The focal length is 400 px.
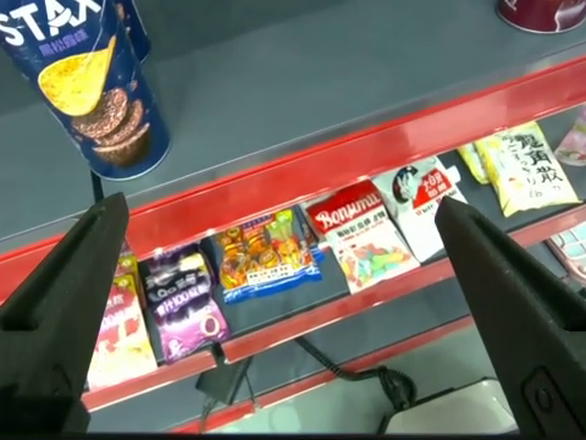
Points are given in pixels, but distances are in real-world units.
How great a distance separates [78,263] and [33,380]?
0.03m

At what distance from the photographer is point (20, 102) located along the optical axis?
33.2 centimetres

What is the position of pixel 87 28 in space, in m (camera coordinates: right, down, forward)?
(-0.104, -0.097, 0.195)

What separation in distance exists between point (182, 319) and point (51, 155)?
38.9 cm

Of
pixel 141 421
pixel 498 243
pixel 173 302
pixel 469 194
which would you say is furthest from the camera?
pixel 141 421

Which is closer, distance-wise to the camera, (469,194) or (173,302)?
(173,302)

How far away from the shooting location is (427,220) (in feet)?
2.30

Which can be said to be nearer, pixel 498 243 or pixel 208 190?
pixel 498 243

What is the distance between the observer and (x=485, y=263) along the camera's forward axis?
0.11m

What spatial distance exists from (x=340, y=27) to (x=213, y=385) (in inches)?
31.98

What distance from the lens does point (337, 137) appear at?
298 millimetres

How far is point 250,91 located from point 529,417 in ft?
0.94

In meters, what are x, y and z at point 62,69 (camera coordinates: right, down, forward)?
(-0.121, -0.080, 0.202)

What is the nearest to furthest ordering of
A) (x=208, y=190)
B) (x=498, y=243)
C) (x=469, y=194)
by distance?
(x=498, y=243)
(x=208, y=190)
(x=469, y=194)

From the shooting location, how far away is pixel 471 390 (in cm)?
86.7

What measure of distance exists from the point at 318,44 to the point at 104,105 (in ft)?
0.64

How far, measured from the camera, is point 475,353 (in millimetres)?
1084

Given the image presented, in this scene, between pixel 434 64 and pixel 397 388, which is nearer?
pixel 434 64

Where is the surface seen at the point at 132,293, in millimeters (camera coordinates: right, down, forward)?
(-260, 120, 627)

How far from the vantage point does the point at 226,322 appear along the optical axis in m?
0.63

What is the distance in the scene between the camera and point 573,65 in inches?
12.73

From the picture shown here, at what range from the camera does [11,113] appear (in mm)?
325

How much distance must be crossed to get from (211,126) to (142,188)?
0.07m
